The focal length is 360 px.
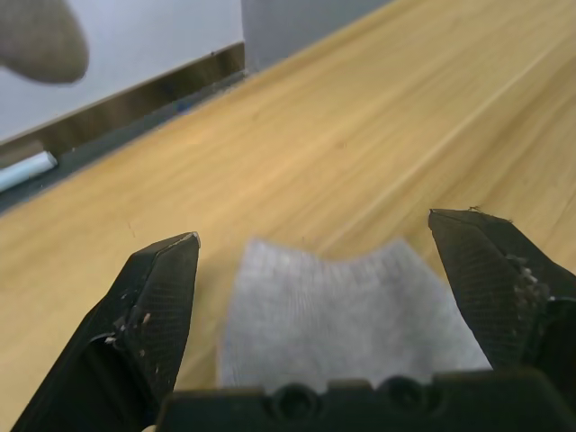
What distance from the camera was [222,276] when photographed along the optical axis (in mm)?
120

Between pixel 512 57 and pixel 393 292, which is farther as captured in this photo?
pixel 512 57

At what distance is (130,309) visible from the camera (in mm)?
64

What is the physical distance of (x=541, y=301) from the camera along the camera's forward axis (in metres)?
0.061

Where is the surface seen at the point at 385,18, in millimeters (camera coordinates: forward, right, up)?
(232, 64, 128)

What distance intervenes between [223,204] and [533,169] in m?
0.142

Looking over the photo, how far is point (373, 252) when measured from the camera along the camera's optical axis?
0.130 meters

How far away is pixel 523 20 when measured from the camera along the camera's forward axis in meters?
0.238

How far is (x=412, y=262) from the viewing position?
127 mm

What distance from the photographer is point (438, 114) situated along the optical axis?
7.00 inches

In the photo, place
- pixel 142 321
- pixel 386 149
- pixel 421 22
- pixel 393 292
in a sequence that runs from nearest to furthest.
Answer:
pixel 142 321 → pixel 393 292 → pixel 386 149 → pixel 421 22

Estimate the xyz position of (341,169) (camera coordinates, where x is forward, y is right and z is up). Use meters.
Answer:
(0.156, 0.023, 0.019)

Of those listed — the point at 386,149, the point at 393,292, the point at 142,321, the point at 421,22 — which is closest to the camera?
the point at 142,321

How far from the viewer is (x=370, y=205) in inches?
5.70

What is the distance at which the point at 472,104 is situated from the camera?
0.605ft

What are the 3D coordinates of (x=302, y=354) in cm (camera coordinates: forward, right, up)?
(10.1, 0.4, -4.0)

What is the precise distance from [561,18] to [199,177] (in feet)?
0.894

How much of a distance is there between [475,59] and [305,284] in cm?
17.9

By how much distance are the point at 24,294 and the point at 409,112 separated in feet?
0.585

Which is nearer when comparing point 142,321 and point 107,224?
point 142,321

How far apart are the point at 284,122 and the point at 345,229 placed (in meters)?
0.066

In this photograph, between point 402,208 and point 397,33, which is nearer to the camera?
point 402,208

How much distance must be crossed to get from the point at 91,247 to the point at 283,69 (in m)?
0.135
